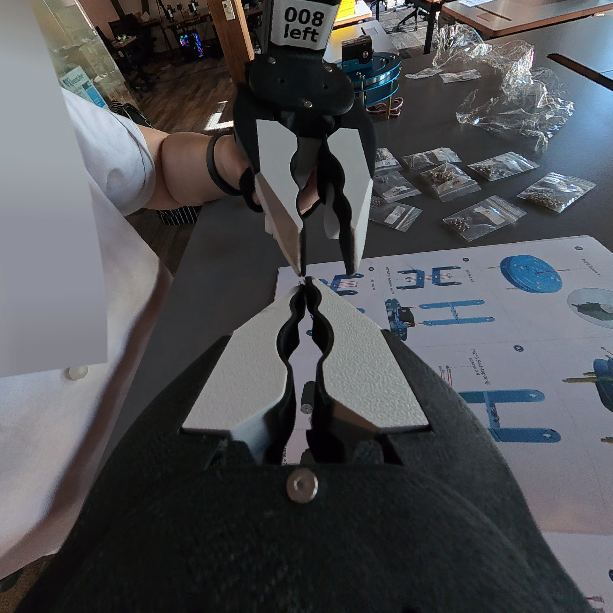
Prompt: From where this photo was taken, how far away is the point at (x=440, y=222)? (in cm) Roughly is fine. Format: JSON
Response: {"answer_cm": 27}

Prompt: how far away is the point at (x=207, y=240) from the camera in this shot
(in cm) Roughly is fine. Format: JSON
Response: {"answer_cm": 32}

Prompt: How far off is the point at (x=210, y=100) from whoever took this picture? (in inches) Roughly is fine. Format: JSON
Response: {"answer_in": 178}

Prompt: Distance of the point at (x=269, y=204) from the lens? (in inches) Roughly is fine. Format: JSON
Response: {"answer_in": 6}

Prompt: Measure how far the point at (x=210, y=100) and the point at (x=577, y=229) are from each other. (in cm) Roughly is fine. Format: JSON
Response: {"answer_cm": 590}

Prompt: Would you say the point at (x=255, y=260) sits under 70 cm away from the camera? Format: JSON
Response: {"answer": true}

